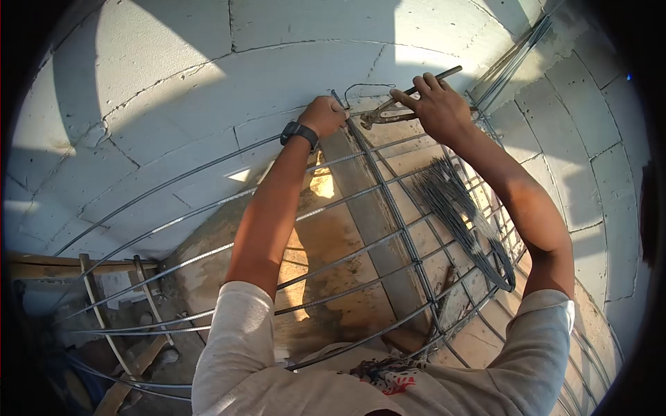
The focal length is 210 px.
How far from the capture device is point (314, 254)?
2.191ft

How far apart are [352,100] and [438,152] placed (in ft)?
0.932

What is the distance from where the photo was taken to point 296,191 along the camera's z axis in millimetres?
346

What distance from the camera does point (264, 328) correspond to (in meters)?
0.231

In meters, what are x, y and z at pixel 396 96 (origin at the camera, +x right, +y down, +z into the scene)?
(0.121, -0.223, 0.354)

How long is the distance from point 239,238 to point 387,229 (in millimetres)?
317

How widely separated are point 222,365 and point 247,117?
47.3cm

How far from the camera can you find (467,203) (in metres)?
0.469

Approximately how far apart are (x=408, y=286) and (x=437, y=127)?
36.4 cm

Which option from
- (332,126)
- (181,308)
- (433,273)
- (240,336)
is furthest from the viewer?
(181,308)

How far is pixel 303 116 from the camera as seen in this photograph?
405 mm

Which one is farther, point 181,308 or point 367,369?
point 181,308

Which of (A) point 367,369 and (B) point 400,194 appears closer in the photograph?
(A) point 367,369

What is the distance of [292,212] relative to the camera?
34.3cm

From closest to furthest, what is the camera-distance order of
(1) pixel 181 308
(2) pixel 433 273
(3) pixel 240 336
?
(3) pixel 240 336 < (2) pixel 433 273 < (1) pixel 181 308

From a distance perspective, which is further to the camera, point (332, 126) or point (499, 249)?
point (499, 249)

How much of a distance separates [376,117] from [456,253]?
1.283 feet

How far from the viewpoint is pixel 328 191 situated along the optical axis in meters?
0.649

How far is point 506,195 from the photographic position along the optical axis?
0.753ft

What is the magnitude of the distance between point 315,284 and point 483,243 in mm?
547

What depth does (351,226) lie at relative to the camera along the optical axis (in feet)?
2.007

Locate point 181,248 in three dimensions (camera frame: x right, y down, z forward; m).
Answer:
(-0.908, 0.220, 1.026)

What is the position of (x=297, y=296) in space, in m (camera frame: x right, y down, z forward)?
(-0.125, 0.295, 0.696)
